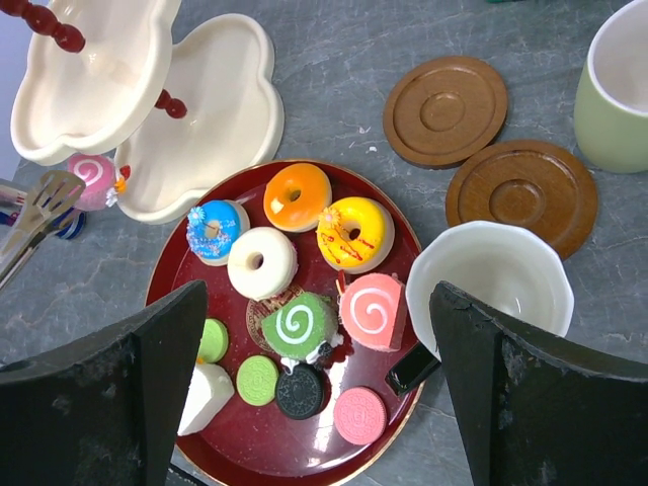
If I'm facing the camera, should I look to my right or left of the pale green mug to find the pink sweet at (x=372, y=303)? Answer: right
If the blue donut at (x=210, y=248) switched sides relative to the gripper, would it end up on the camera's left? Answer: no
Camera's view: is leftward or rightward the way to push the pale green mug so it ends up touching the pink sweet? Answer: leftward
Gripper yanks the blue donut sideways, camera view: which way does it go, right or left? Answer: right
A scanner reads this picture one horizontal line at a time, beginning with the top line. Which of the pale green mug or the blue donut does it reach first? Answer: the pale green mug
